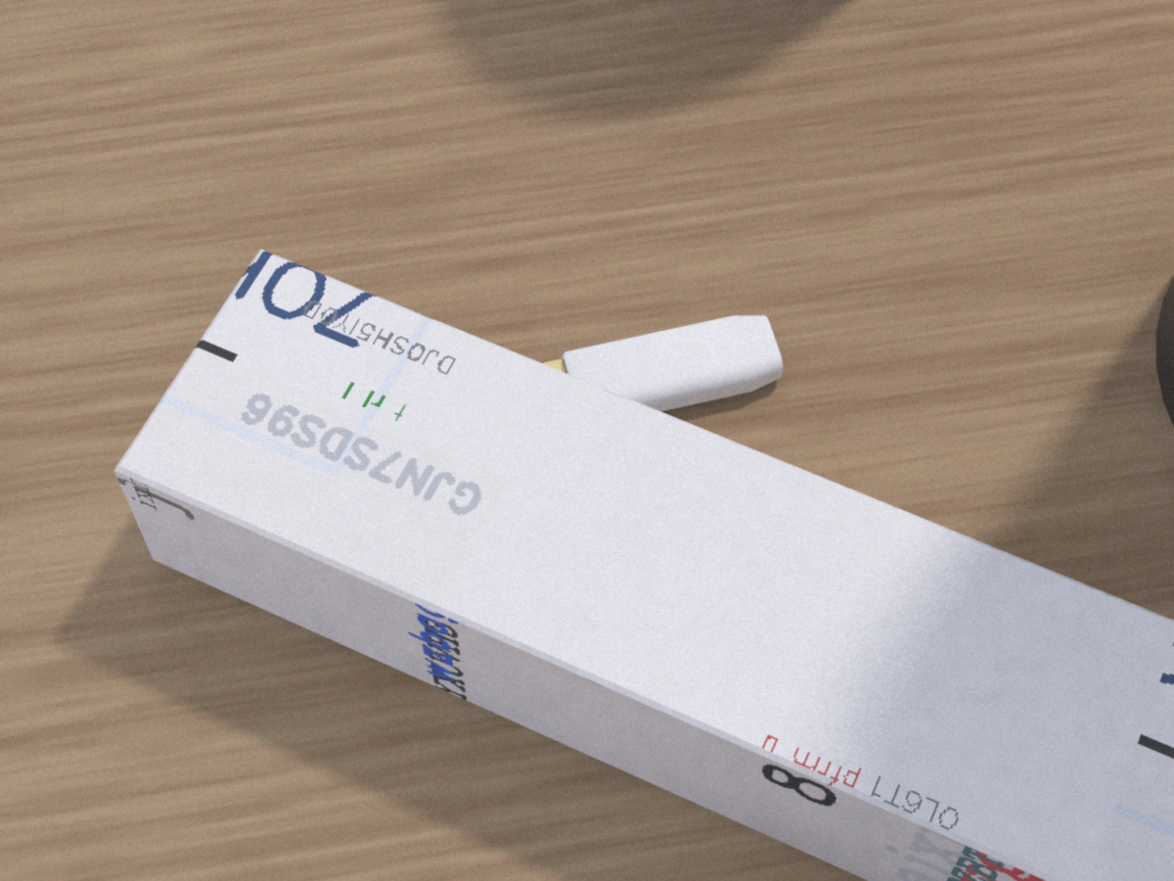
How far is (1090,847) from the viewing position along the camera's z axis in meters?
0.297

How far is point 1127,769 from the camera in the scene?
0.303 m

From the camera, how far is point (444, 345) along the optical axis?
1.113 ft

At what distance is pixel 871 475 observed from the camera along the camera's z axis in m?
0.367

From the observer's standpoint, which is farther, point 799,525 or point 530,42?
point 530,42

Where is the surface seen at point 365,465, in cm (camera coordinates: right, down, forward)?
(-3.6, 0.4, 32.8)

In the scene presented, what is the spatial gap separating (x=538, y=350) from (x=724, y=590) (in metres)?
0.081

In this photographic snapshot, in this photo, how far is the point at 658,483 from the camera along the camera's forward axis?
12.85 inches

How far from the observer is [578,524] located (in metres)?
0.323

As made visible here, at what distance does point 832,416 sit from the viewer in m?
0.373

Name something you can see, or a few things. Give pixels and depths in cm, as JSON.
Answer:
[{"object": "plug", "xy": [682, 362], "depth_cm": 36.9}]

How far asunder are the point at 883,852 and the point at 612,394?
86mm

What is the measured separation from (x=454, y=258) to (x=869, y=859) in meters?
0.142

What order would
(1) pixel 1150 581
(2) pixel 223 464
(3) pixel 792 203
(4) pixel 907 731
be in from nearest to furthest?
1. (4) pixel 907 731
2. (2) pixel 223 464
3. (1) pixel 1150 581
4. (3) pixel 792 203

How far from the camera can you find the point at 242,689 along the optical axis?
1.139 ft

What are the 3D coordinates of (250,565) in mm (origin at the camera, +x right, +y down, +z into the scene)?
(-56, 21, 337)

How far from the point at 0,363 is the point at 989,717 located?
195mm

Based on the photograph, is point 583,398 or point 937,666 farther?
point 583,398
